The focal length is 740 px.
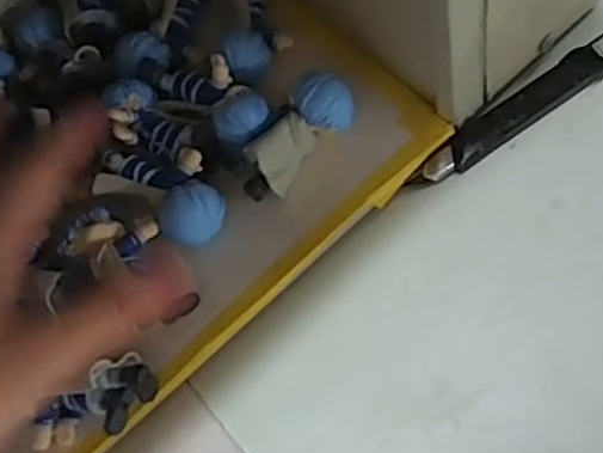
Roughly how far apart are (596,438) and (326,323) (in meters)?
0.117

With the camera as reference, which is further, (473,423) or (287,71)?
(287,71)

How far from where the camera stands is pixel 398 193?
1.082 feet

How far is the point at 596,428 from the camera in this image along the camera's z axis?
281mm

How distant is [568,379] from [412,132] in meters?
0.125

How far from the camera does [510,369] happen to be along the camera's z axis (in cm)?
29.5

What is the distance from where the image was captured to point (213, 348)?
31.5 cm

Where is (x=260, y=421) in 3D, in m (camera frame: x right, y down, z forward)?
(-0.015, 0.077, 0.307)

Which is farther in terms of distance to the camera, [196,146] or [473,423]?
[196,146]

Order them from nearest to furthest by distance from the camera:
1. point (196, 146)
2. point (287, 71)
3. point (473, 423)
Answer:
1. point (473, 423)
2. point (196, 146)
3. point (287, 71)

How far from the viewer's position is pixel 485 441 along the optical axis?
288 mm

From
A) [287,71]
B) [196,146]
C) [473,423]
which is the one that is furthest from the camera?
[287,71]

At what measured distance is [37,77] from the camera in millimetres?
375

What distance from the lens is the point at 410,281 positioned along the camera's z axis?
31.4cm

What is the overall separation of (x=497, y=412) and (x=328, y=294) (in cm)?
8.5

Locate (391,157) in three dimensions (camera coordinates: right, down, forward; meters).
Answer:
(0.041, -0.031, 0.329)

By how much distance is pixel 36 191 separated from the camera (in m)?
0.283

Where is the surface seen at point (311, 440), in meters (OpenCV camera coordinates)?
(0.005, 0.084, 0.300)

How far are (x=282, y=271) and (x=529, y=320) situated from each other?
0.347 feet

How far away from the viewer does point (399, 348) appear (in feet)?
1.004

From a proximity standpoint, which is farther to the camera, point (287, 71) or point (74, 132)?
point (287, 71)

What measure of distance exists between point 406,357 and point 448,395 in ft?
0.073

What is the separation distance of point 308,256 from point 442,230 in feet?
0.194
